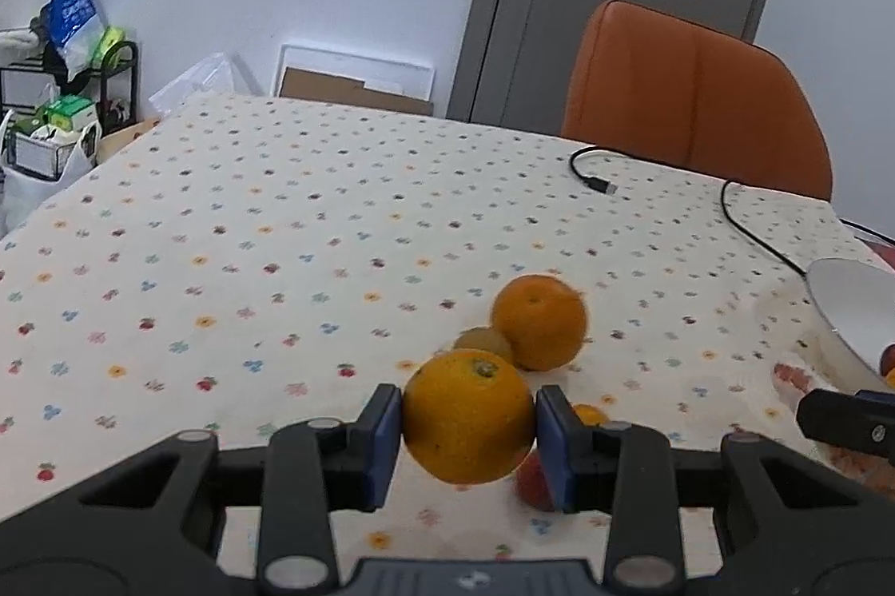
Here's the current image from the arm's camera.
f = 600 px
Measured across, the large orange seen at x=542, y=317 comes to 0.036 m.
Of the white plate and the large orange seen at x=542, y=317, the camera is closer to the large orange.
